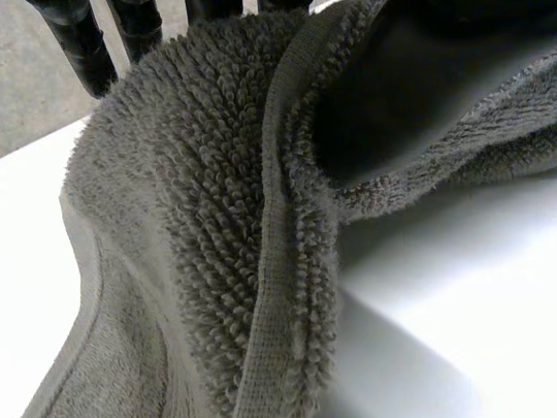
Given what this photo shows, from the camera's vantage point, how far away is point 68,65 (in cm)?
65.6

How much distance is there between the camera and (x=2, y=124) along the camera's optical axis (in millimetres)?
631

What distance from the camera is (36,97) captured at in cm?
64.5

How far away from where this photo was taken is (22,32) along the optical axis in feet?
1.997

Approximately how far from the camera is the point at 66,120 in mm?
679

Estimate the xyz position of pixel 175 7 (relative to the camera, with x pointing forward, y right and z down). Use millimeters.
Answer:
(721, -187, -366)

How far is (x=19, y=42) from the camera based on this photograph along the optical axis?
2.003 ft

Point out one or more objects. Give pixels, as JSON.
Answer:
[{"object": "towel", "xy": [210, 207]}]

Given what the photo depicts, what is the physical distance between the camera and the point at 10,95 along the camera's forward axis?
0.625m

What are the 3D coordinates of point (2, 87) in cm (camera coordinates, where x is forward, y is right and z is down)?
(61.6, -43.1, -19.0)

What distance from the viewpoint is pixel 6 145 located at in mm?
643
